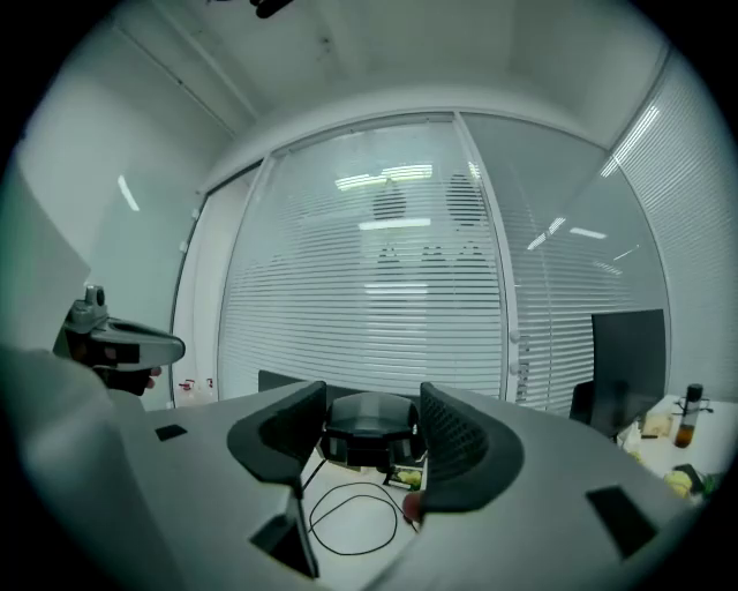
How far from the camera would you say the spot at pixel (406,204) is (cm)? 66.3 cm
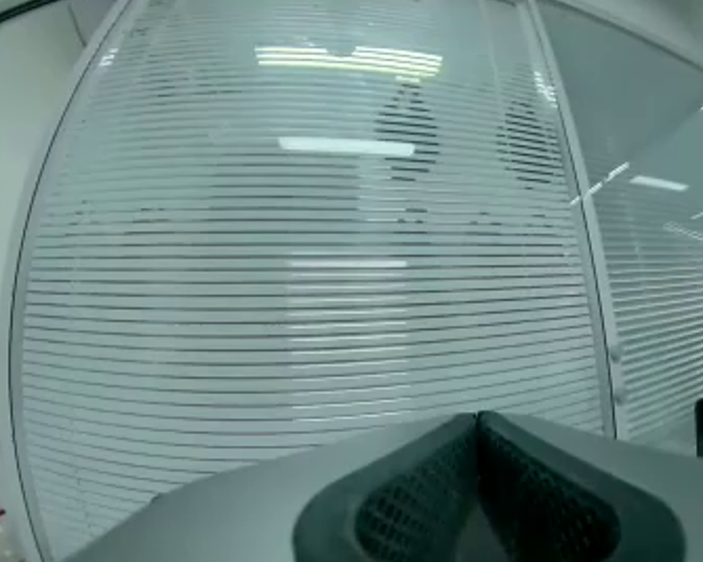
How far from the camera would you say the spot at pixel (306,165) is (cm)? 66.4 cm
